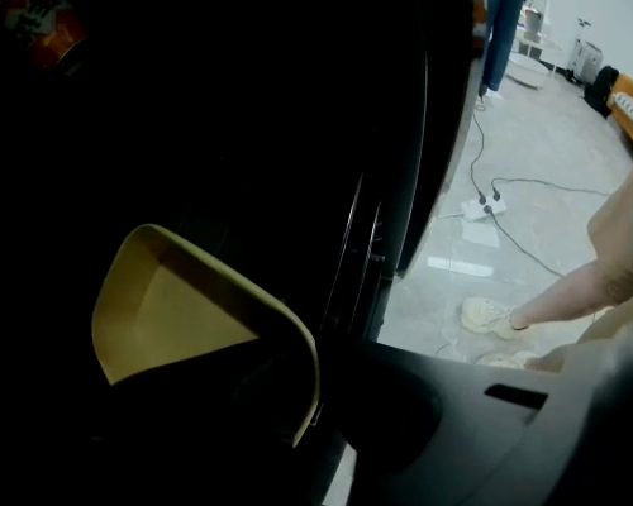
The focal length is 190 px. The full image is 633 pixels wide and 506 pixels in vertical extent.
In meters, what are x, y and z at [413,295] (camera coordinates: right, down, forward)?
(0.505, 0.226, 0.937)

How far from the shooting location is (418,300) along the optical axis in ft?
3.014

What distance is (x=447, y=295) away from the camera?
2.889ft

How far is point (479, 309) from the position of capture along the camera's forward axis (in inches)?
31.41

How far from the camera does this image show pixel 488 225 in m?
0.936

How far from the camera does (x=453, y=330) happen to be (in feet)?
2.648

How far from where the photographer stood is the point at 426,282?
3.090 ft

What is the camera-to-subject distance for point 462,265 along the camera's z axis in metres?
0.909

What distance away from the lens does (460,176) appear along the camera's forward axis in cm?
109.9

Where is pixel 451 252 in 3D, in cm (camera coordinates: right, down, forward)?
(76.2, 0.5, 95.9)

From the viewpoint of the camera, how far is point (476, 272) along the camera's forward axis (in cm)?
86.8
